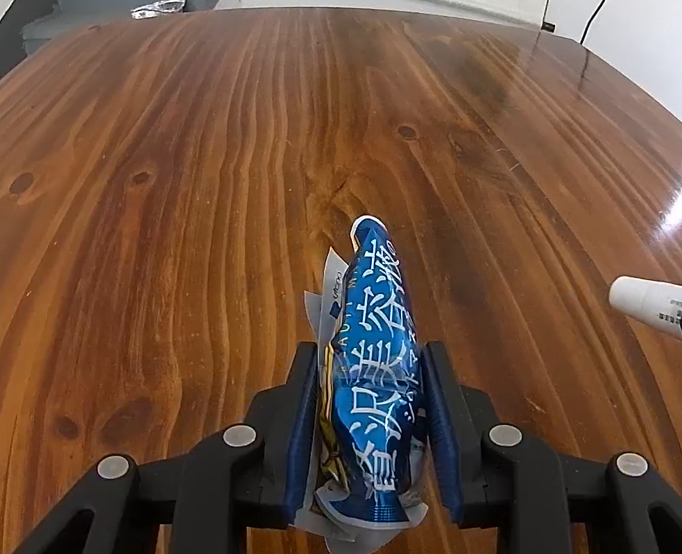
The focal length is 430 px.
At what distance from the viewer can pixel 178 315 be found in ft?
0.648

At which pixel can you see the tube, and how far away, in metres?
(644,299), 0.135 metres

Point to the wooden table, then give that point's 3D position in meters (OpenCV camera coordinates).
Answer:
(165, 199), at (-0.112, -0.048, 0.253)

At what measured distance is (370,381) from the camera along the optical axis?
97mm

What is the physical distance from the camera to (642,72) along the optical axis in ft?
3.011

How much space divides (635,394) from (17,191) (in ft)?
1.390

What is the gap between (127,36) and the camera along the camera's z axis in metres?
0.492

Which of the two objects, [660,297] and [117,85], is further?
[117,85]

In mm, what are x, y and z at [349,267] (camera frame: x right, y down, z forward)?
(2, -2, 118)

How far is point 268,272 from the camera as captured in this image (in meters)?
0.219

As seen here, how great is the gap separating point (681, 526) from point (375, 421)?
0.217 ft

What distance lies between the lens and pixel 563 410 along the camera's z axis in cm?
17.2

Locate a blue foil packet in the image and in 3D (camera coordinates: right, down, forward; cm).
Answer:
(374, 338), at (0.8, 1.5, 10.2)

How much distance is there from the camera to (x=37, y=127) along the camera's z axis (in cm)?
31.5

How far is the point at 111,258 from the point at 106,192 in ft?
0.218

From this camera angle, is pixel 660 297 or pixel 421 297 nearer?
pixel 660 297

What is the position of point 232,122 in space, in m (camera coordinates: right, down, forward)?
(-0.088, -0.123, 0.320)

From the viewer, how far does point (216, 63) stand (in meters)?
0.407

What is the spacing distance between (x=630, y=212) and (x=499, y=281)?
15.8 centimetres
